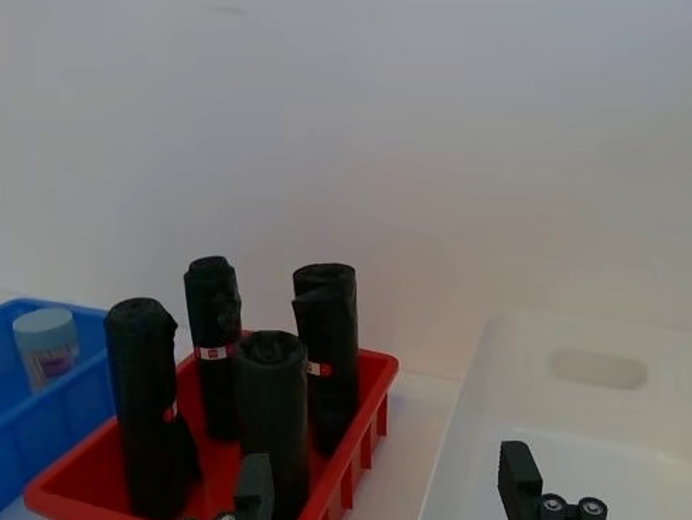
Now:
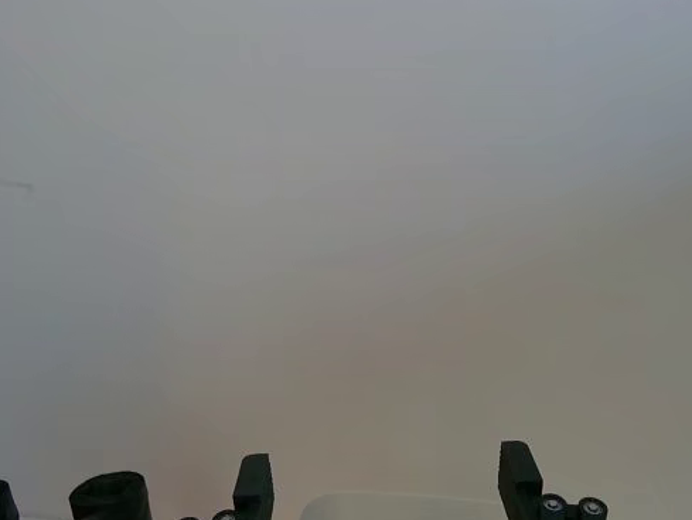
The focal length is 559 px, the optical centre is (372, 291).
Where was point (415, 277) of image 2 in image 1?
[615, 107]
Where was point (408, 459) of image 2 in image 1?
[579, 299]
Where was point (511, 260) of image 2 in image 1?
out of view
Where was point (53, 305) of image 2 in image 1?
[252, 133]
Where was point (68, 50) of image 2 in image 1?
out of view
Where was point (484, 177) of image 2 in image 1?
out of view
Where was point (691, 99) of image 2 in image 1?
out of view
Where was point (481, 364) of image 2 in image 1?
[673, 203]
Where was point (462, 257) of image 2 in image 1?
[670, 85]
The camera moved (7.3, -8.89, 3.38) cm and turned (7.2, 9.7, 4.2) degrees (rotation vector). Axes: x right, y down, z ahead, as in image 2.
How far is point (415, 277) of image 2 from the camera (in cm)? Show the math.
Match in image 1: (615, 107)
Lens distortion: small
With the camera's turn undone = (615, 107) rotated by (-7.2, -9.7, -4.2) degrees = (493, 177)
Parallax in y = 177 - 277 = -100 px
Pixels from centre = 177 - 291 = -114 px
Depth = (focal length × move down - pixels from centre × move ahead) / parallax = (559 × (-8.89) - (-114) × 3.38) / (-100) = (-4969.51 - (-385.32)) / (-100) = -4584.19 / (-100) = 45.8 cm
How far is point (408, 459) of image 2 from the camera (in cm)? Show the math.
Match in image 1: (579, 299)
Lens distortion: small
With the camera's turn undone = (579, 299) rotated by (-7.2, -9.7, -4.2) degrees = (481, 357)
Parallax in y = 357 - 459 = -102 px
Pixels from centre = 357 - 291 = 66 px
Depth = (focal length × move down - pixels from centre × move ahead) / parallax = (559 × (-8.89) - 66 × 3.38) / (-102) = (-4969.51 - 223.08) / (-102) = -5192.59 / (-102) = 50.9 cm
